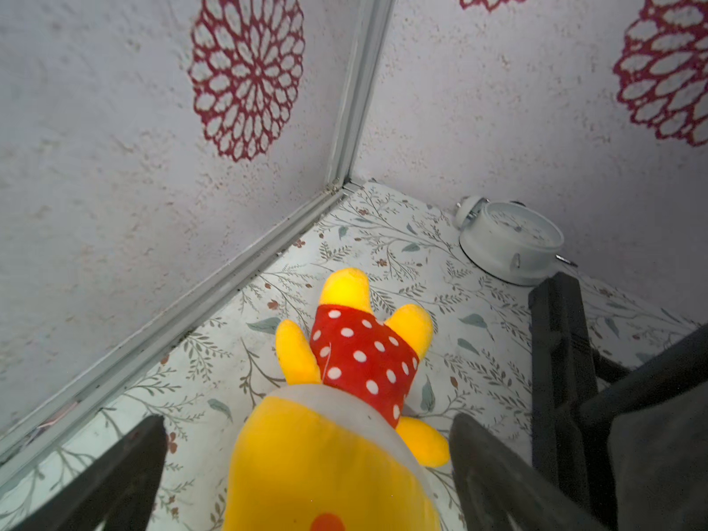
which is deeper point (361,174) or point (73,165)
Answer:
point (361,174)
Kindly provide the distance between point (207,54) and point (361,174). [cm]
Answer:
38
Give the depth of point (505,188) relative to the camera. [cm]
Answer:
49
camera to point (631,223) distance pls
[cm]
Answer:
44
Find the distance between point (279,296) and the camera. [cm]
Answer:
31
what is distance of point (207,54) to the camera
[cm]
Answer:
23
Tell me how far into the scene point (57,294) sits, measured from the camera. [cm]
Answer:
19
